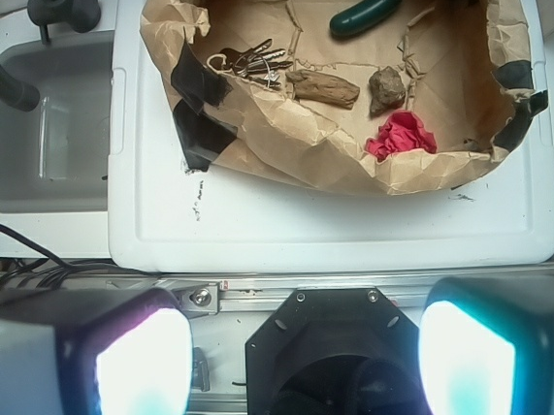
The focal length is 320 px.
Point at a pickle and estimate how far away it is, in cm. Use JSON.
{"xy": [367, 11], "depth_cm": 28.0}
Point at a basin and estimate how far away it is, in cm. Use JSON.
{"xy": [58, 142], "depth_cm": 29.5}
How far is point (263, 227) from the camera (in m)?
0.282
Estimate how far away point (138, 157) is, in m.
0.287
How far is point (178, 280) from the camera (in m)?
0.279
